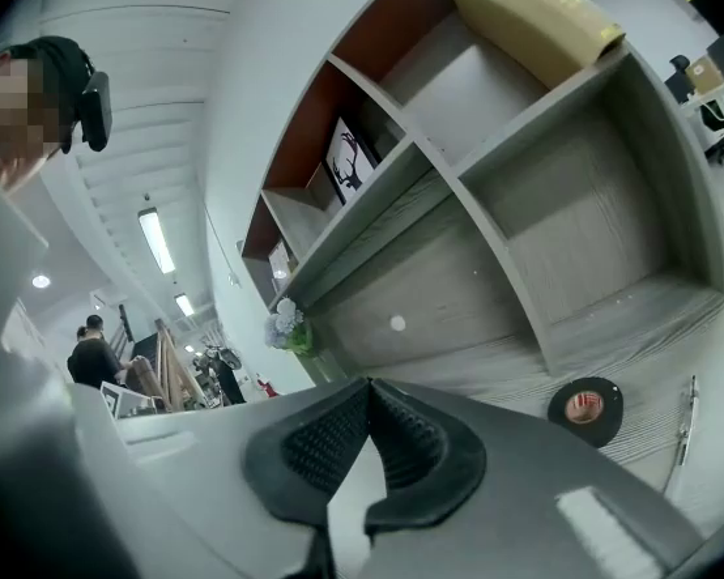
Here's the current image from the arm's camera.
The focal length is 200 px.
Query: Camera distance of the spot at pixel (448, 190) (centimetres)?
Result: Looks like 28.0 cm.
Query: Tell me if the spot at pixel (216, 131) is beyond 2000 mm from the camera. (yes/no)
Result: No
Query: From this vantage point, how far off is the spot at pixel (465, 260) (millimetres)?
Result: Around 323 mm.
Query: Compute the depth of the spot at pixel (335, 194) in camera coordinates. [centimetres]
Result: Looks like 44.7 cm.
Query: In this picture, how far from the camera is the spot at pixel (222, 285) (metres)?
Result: 2.114 m.
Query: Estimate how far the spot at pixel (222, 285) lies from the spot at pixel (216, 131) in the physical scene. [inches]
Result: ~67.9 in
